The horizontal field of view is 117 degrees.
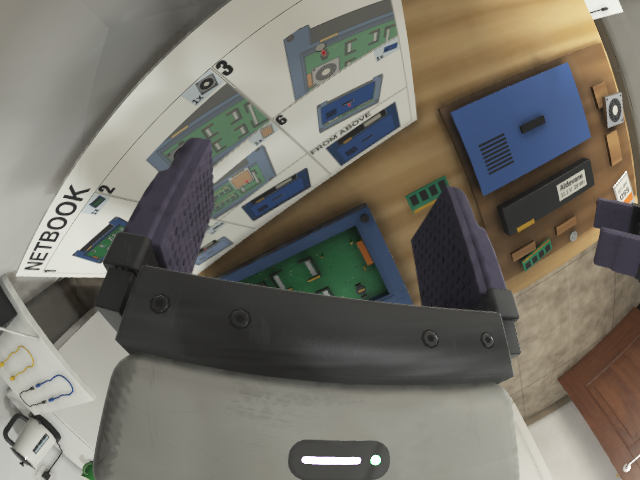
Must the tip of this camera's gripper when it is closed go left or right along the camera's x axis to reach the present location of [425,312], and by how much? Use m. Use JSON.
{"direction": "right", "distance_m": 0.024}

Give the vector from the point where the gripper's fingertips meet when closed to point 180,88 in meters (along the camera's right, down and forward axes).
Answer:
(-0.092, -0.079, 0.042)

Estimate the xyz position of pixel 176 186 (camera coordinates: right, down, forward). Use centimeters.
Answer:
(-4.5, -1.7, 9.0)

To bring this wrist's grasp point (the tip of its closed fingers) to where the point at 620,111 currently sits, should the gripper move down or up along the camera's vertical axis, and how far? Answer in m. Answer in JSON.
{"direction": "up", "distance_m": 0.210}

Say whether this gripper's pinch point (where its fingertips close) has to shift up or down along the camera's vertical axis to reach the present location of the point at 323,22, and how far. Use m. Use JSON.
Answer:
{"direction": "up", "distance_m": 0.130}

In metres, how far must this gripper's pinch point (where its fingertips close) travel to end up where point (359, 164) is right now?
0.31

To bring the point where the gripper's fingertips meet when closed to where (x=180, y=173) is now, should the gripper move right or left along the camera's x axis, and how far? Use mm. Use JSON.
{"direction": "left", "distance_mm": 48}

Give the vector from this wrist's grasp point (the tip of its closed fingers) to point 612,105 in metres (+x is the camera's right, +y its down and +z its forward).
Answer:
(0.503, -0.213, 0.203)

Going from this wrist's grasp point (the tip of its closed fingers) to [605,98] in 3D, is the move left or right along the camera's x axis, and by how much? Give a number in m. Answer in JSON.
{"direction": "right", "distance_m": 0.479}

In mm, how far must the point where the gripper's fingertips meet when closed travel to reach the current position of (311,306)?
71

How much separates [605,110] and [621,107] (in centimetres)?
5.1

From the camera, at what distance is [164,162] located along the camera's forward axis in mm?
225

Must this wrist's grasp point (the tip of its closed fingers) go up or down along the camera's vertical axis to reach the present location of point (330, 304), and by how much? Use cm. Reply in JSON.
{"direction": "down", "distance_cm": 3.4}

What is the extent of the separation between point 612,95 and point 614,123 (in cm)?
5.2

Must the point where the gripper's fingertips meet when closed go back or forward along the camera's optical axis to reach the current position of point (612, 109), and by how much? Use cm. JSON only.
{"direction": "forward", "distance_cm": 20.7}

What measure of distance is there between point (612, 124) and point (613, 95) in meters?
0.05

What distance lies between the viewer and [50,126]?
20.6 cm

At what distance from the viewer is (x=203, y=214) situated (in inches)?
4.69

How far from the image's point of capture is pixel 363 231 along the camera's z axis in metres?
0.43

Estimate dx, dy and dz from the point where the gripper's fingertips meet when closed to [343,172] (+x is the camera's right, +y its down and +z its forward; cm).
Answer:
(3.1, -7.5, 29.8)
